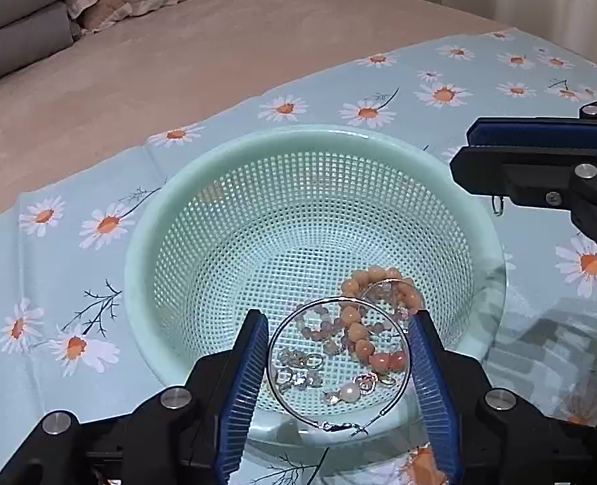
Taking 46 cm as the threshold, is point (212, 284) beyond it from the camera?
no
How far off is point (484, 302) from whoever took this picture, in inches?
approx. 7 in
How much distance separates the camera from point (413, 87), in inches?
approx. 19 in
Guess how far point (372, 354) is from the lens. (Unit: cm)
approx. 24 cm
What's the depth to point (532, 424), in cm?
approx. 7 cm
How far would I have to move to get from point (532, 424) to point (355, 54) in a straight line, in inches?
approx. 23 in
